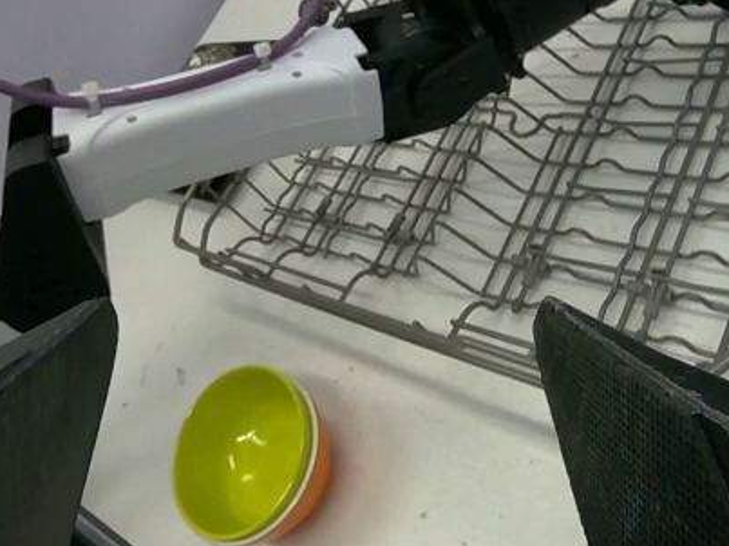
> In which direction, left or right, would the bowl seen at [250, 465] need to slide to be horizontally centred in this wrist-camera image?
right
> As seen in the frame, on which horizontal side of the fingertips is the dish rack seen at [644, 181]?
right
